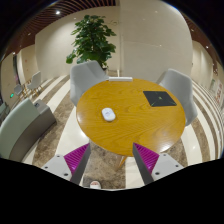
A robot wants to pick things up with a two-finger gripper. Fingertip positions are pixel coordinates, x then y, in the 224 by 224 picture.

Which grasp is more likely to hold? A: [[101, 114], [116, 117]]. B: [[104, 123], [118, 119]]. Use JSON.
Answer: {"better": "A", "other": "slips"}

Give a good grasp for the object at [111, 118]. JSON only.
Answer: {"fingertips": [[102, 117], [114, 113]]}

